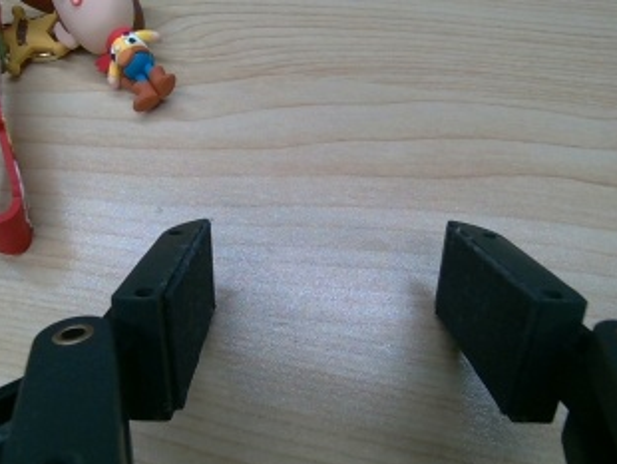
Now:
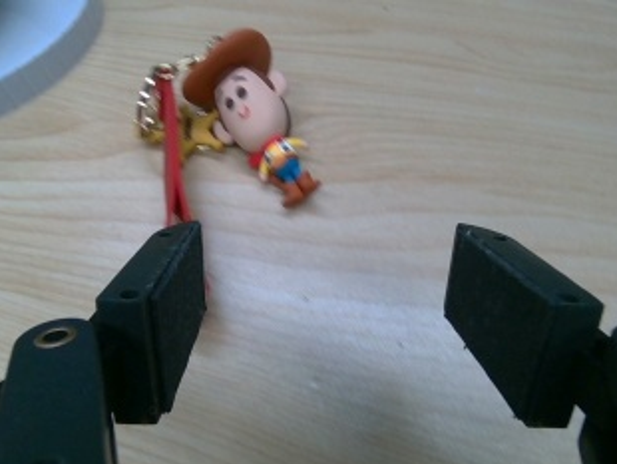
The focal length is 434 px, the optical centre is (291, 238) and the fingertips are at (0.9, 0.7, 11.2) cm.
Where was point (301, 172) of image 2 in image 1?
[153, 68]
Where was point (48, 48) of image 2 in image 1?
out of view
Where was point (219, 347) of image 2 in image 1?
[50, 272]
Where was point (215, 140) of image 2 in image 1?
[55, 43]
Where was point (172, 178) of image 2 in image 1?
out of view
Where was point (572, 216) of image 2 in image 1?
[466, 100]
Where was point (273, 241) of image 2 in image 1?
[124, 151]
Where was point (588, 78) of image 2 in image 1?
out of view
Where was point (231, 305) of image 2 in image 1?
[68, 224]
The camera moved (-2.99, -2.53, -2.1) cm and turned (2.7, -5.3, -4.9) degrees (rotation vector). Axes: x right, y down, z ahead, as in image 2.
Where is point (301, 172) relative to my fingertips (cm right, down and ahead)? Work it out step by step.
Match in image 1: (153, 68)
Lens distortion: small
With the camera's turn undone = (153, 68) rotated by (-2.7, 5.3, 4.9) degrees = (211, 86)
Shift in x = 211 − 301 = -90 px
Pixels from centre = 211 − 291 = -80 px
Depth = (focal length × move right − pixels from centre × move ahead) / shift = (434 × (-2.99) − (-80) × (-2.1)) / (-90) = (-1297.66 − 168) / (-90) = -1465.66 / (-90) = 16.3 cm
Right of the camera = (x − centre x) × depth / focal length = (301 − 291) × 16.3 / 434 = 0.4 cm
Down from the camera = (y − centre y) × depth / focal length = (172 − 238) × 16.3 / 434 = -2.5 cm
Offset = (right, down, depth) − fingertips = (0.4, -2.5, 16.3) − (0.9, 0.7, 11.2) = (-0.5, -3.2, 5.1) cm
Between the fingers? no
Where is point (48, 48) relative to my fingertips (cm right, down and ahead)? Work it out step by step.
Match in image 1: out of view, so can't triangulate
Depth ≈ 20.3 cm
Right of the camera ≈ -11.5 cm
Down from the camera ≈ -9.0 cm
Offset = (right, down, depth) − fingertips = (-11.5, -9.0, 20.3) − (0.9, 0.7, 11.2) = (-12.4, -9.7, 9.1) cm
Between the fingers? no
